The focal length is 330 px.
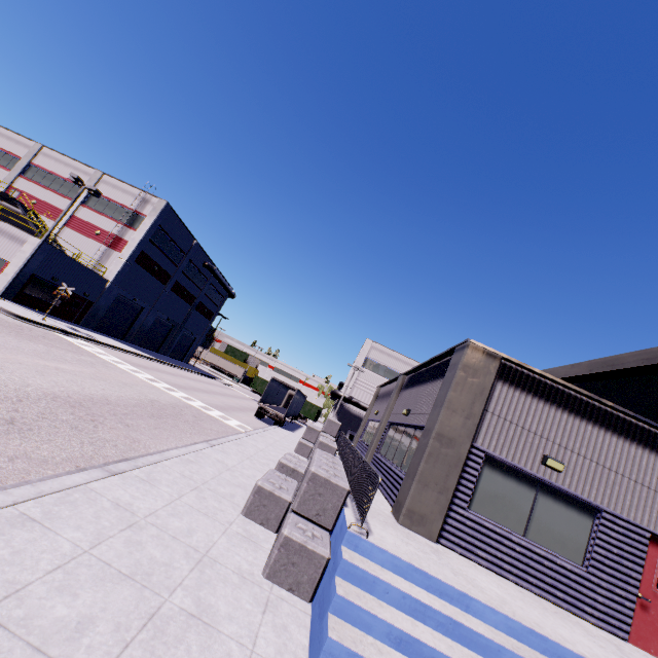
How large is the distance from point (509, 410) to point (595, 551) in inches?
146

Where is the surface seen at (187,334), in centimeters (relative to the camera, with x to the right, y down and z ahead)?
(-2221, 89, 5169)

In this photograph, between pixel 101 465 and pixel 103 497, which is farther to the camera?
pixel 101 465

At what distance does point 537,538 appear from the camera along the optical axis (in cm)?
816

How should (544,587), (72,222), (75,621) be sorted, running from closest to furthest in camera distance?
1. (75,621)
2. (544,587)
3. (72,222)

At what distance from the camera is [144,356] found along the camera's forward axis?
109 feet

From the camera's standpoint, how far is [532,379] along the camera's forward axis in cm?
901

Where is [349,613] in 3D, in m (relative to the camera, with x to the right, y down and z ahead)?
(0.27, 3.89, 4.50)

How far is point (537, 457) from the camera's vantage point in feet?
27.9

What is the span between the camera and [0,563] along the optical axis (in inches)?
141

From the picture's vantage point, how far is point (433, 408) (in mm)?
9359

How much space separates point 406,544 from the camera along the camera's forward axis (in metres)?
6.55

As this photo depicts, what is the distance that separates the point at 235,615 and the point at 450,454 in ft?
19.1

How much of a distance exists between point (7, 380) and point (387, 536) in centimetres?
1124

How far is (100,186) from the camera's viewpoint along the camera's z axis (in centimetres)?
3494

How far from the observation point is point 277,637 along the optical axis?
451 cm

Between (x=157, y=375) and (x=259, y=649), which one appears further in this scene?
(x=157, y=375)

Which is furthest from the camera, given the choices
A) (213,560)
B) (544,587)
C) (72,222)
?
(72,222)

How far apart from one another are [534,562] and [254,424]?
69.3 feet

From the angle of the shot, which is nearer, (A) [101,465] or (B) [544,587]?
(A) [101,465]

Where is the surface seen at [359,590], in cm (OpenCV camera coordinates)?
(46, 393, 494)

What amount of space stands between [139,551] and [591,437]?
10426 millimetres

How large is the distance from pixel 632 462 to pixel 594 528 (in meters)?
2.00
